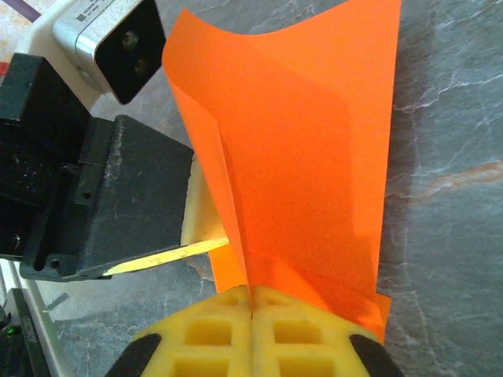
How far is the paper @ <314, 157> from where the fingertips are? Tell me briefly.
Around 0.059m, I'd say.
